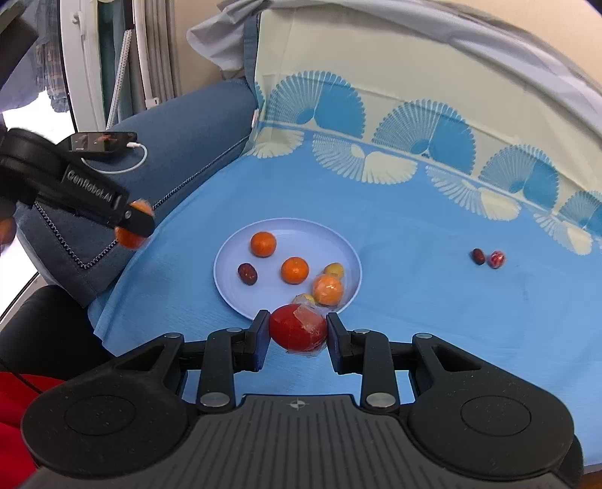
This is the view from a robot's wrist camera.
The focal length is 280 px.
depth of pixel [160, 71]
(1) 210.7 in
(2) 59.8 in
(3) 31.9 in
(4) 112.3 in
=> 3
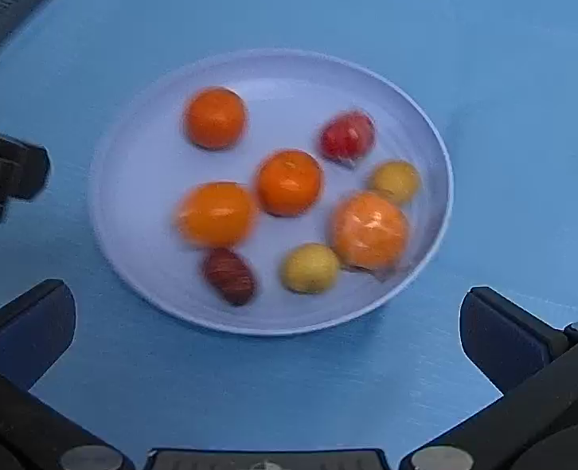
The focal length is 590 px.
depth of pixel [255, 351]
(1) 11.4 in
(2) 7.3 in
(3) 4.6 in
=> 1
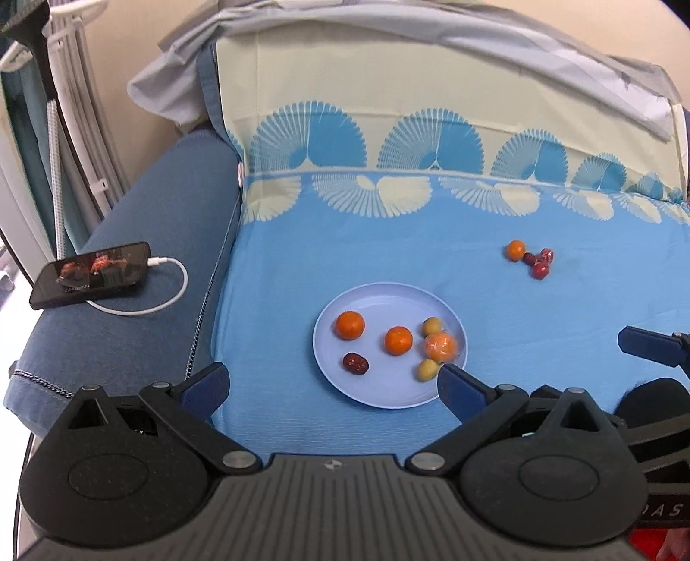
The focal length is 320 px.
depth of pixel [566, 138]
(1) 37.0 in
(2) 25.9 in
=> 2
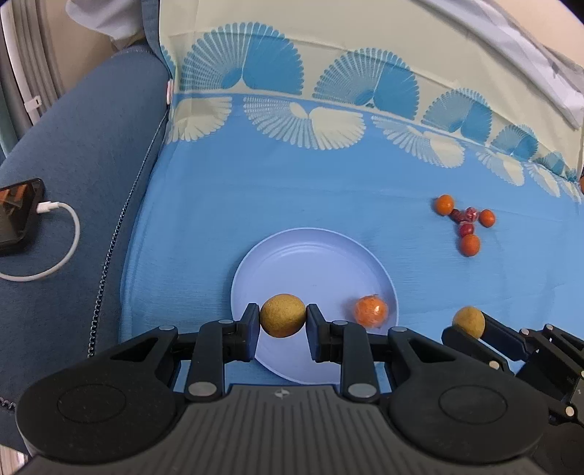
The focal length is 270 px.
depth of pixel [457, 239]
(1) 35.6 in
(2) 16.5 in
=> 2
